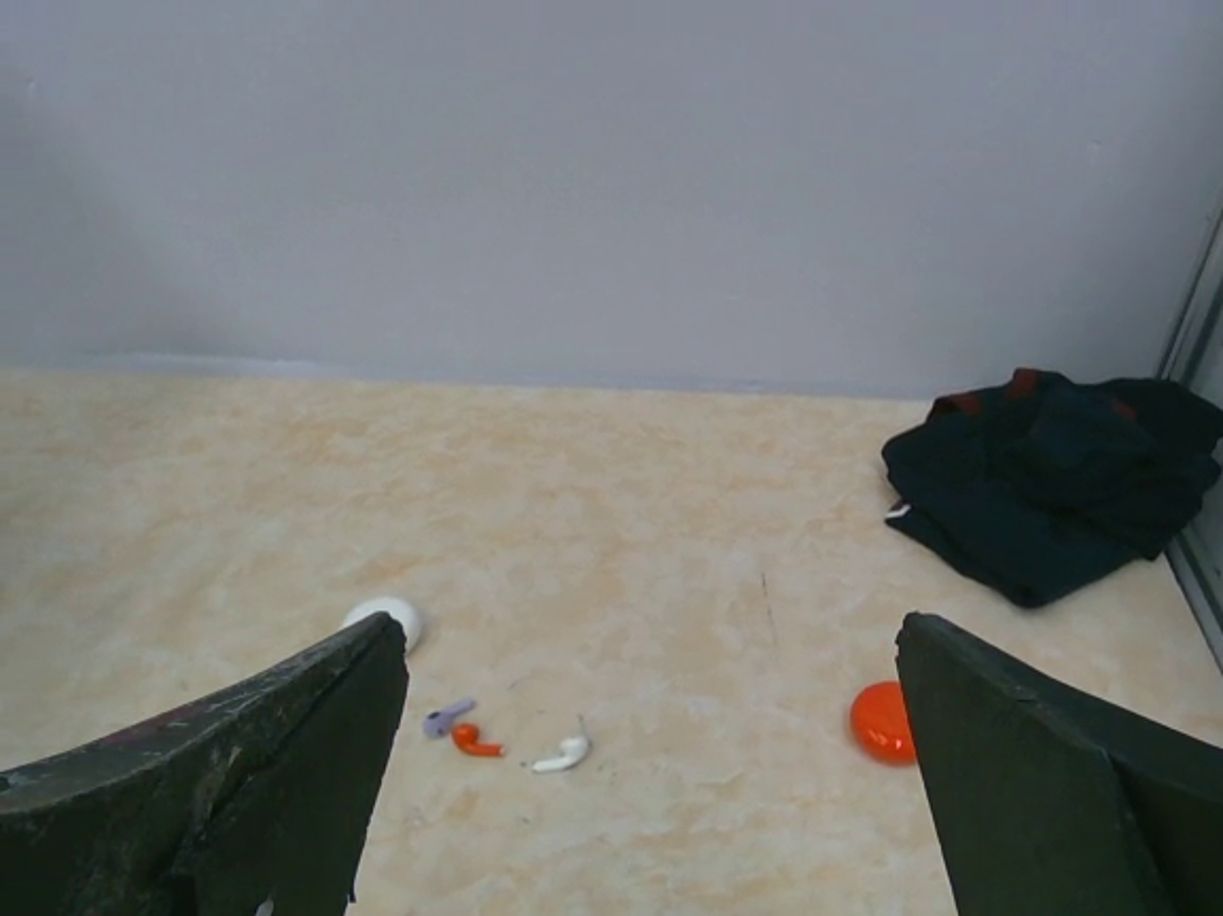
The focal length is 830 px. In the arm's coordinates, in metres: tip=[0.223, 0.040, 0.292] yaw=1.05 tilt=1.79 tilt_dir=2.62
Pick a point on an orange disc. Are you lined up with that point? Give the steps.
Orange disc: at (878, 715)
Where the gripper would land if lowered vertically: below the picture
Offset right in the picture ≈ 0.108 m
Offset up in the picture ≈ 0.188 m
Picture right, in the arm's axes = (cos(yaw), sin(yaw)) = (cos(1.05), sin(1.05)) = (0.498, 0.867)
Picture up, in the arm's axes = (-sin(yaw), cos(yaw)) = (-0.867, 0.498)
Move = offset right * picture right + offset up * picture up = 0.108 * (0.498, 0.867) + 0.188 * (-0.867, 0.498) = (-0.109, 0.187) m
New position = tip + move = (0.223, 0.040) + (-0.109, 0.187) = (0.114, 0.227) m
Length of the move = sqrt((-0.109)^2 + 0.187^2) = 0.216 m
Lined up (within 0.02 m)? 0.216 >= 0.02, so no
